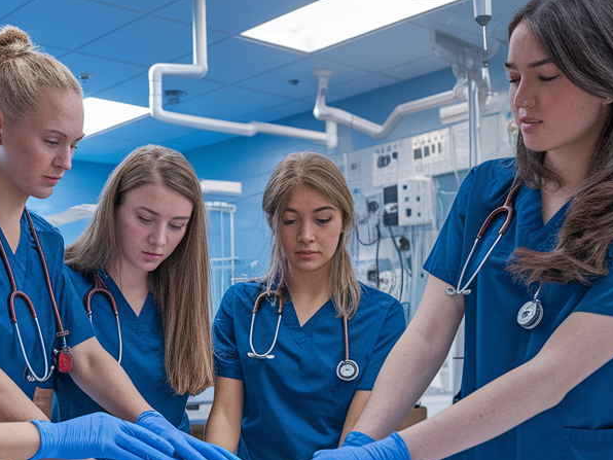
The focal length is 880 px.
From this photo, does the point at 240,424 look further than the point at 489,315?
Yes

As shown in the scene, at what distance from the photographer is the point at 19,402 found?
135 centimetres

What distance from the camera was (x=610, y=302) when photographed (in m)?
1.24

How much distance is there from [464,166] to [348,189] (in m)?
1.48

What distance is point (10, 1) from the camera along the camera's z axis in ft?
13.5

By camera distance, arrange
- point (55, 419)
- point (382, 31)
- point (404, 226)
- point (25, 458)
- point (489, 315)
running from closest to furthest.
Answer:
point (25, 458) → point (489, 315) → point (55, 419) → point (404, 226) → point (382, 31)

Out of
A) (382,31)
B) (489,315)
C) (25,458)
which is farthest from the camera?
(382,31)

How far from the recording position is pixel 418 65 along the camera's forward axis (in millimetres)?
5363

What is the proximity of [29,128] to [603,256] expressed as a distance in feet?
3.14

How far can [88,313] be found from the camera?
1.83 m

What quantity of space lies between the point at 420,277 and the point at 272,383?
1871 millimetres

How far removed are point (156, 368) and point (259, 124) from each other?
3600 mm

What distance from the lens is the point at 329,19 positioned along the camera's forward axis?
4.78 m

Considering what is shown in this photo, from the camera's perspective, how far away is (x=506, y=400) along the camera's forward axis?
1.23 m

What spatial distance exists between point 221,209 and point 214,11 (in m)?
1.01

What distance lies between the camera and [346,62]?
522 centimetres

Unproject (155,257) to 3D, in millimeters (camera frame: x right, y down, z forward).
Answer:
(-320, 58, 1855)

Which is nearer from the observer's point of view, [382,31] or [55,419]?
[55,419]

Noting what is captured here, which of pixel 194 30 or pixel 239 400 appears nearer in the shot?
pixel 239 400

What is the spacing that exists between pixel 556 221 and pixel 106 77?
4.24 m

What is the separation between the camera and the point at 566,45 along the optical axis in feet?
4.34

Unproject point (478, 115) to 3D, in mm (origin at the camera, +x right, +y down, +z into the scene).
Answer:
(589, -392, 3233)

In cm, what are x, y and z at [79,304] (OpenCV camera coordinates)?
(-45, 15, 171)
